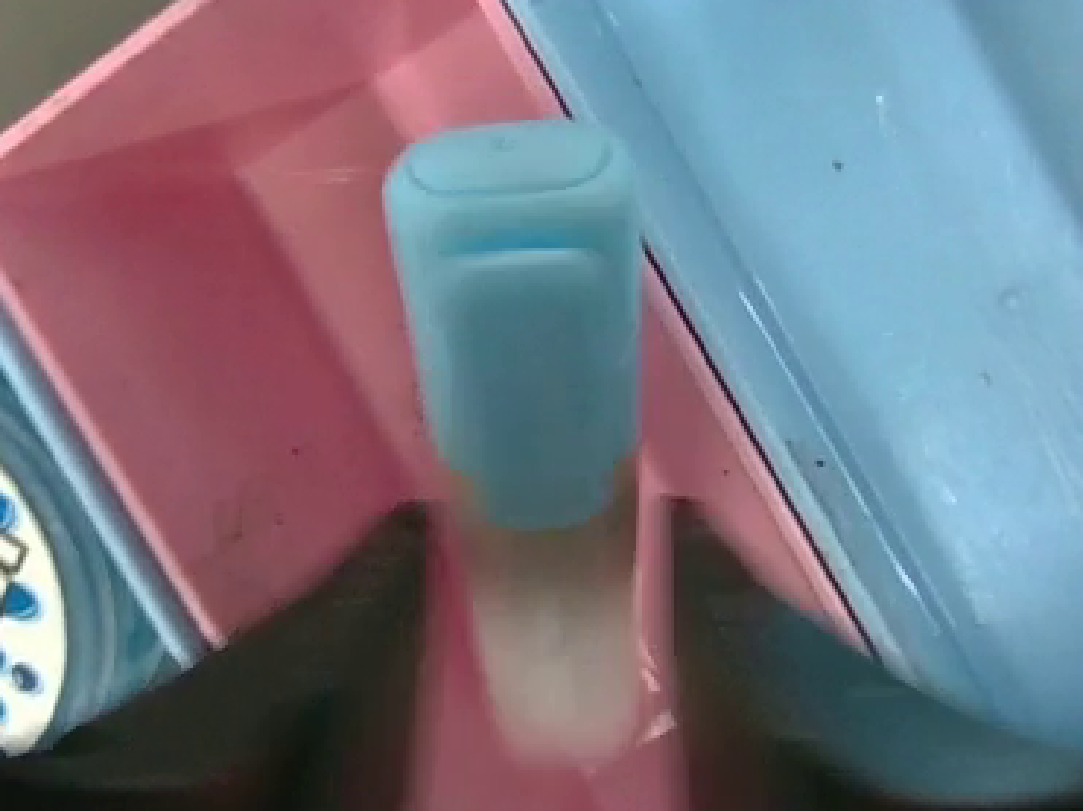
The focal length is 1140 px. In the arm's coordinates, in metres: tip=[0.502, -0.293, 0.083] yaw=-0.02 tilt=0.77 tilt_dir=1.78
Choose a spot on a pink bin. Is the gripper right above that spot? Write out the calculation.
Pink bin: pixel (173, 223)
Going straight down, the gripper lands at: (541, 524)
Gap right in the image ≈ -0.062 m
Gap up in the image ≈ 0.040 m
Image right, in the arm's axes = (cos(yaw), sin(yaw)) = (cos(-0.02), sin(-0.02)) = (1.000, -0.020)
Image up, in the arm's axes = (-sin(yaw), cos(yaw)) = (0.020, 1.000)
Move = gap right · image right + gap up · image up = -0.062 · (1.000, -0.020) + 0.040 · (0.020, 1.000) = (-0.061, 0.041) m
Goal = tip + move = (0.502, -0.293) + (-0.061, 0.041) = (0.441, -0.252) m
Distance to move = √((-0.061)² + 0.041²) = 0.073 m
Lined up (within 0.02 m)? 0.073 ≥ 0.02, so no
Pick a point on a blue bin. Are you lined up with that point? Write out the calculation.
Blue bin: pixel (1008, 48)
Going straight down, the gripper lands at: (541, 524)
Gap right in the image ≈ 0.062 m
Gap up in the image ≈ 0.065 m
Image right, in the arm's axes = (cos(yaw), sin(yaw)) = (cos(-0.02), sin(-0.02)) = (1.000, -0.020)
Image up, in the arm's axes = (-sin(yaw), cos(yaw)) = (0.020, 1.000)
Move = gap right · image right + gap up · image up = 0.062 · (1.000, -0.020) + 0.065 · (0.020, 1.000) = (0.063, 0.064) m
Goal = tip + move = (0.502, -0.293) + (0.063, 0.064) = (0.565, -0.229) m
Distance to move = √(0.063² + 0.064²) = 0.090 m
Lined up (within 0.02 m)? 0.090 ≥ 0.02, so no
